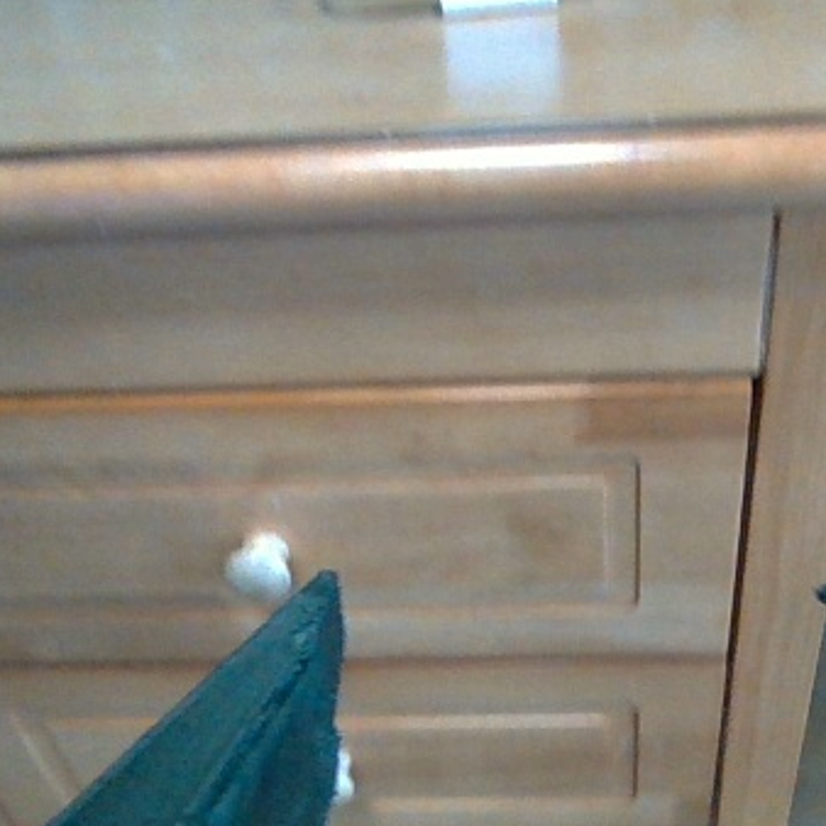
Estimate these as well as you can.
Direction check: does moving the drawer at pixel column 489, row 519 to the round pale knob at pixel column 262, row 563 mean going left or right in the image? Left
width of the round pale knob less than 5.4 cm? Yes
